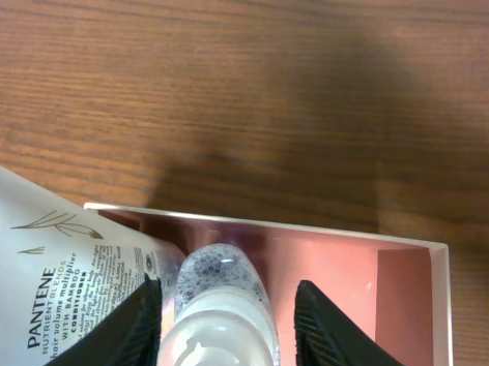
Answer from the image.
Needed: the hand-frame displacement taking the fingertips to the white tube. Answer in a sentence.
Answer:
Reaching the white tube means the fingers travel 2.1 in to the left, 0.6 in up and 0.1 in back.
